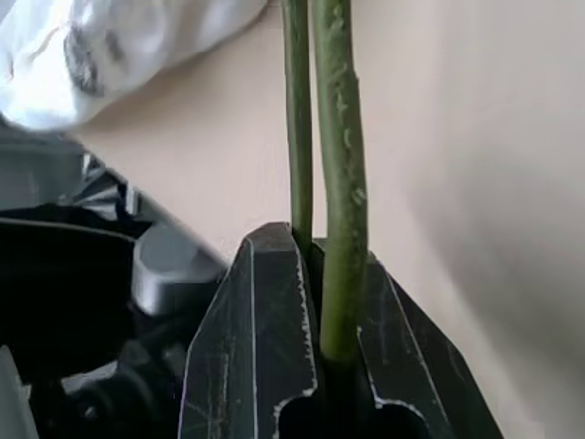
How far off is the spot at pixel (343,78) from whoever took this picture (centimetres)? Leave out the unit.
5.8
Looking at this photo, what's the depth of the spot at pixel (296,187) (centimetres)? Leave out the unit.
9.8
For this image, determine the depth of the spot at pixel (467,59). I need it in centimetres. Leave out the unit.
12.2
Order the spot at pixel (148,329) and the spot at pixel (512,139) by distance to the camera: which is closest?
spot at pixel (512,139)
